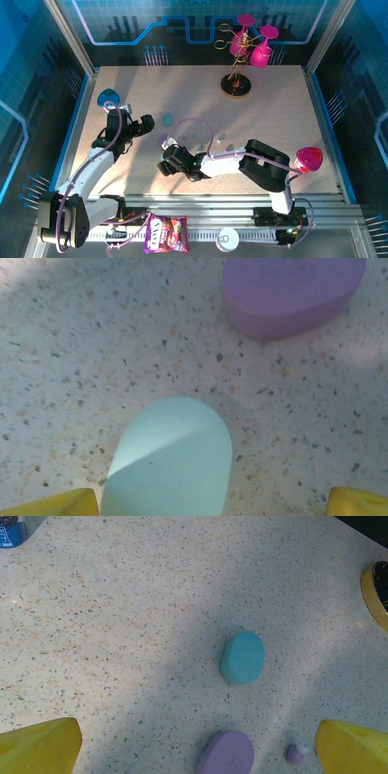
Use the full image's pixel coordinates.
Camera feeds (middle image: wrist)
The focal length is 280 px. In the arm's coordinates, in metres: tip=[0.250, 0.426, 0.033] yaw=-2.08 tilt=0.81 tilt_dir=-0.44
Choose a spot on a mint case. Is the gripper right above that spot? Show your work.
Mint case: pixel (167, 482)
Going straight down, the gripper lands at: (211, 502)
Gap right in the picture ≈ -0.014 m
Gap up in the picture ≈ 0.006 m
Picture right, in the arm's axes = (cos(yaw), sin(yaw)) = (cos(-2.08), sin(-2.08)) = (-0.487, -0.873)
Picture up, in the arm's axes = (-sin(yaw), cos(yaw)) = (0.873, -0.487)
Move = gap right * picture right + gap up * picture up = -0.014 * (-0.487, -0.873) + 0.006 * (0.873, -0.487) = (0.012, 0.009) m
Target = tip + move = (0.250, 0.426) + (0.012, 0.009) = (0.262, 0.435) m
Length of the move = sqrt(0.012^2 + 0.009^2) = 0.015 m
Lined up (within 0.02 m)? 0.015 < 0.02, so yes
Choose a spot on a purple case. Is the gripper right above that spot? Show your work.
Purple case: pixel (294, 279)
Going straight down, the gripper lands at: (211, 502)
Gap right in the picture ≈ 0.035 m
Gap up in the picture ≈ 0.081 m
Picture right, in the arm's axes = (cos(yaw), sin(yaw)) = (cos(-2.08), sin(-2.08)) = (-0.487, -0.873)
Picture up, in the arm's axes = (-sin(yaw), cos(yaw)) = (0.873, -0.487)
Move = gap right * picture right + gap up * picture up = 0.035 * (-0.487, -0.873) + 0.081 * (0.873, -0.487) = (0.054, -0.070) m
Target = tip + move = (0.250, 0.426) + (0.054, -0.070) = (0.304, 0.356) m
Length of the move = sqrt(0.054^2 + (-0.070)^2) = 0.088 m
Lined up (within 0.02 m)? 0.088 >= 0.02, so no
